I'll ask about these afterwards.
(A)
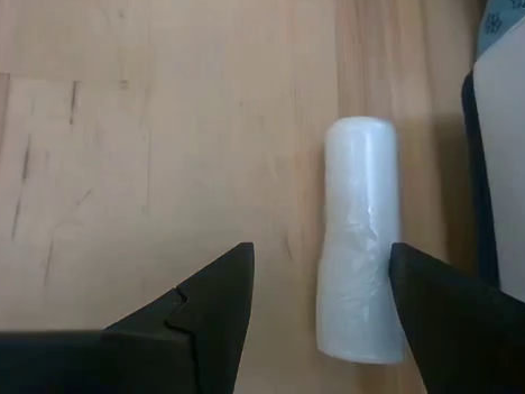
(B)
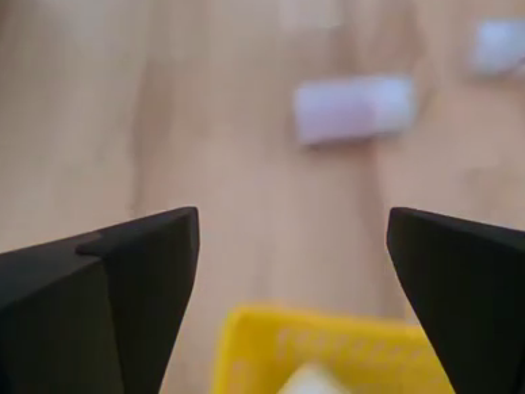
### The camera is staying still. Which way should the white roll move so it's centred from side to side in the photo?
left

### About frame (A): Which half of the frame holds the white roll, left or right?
right

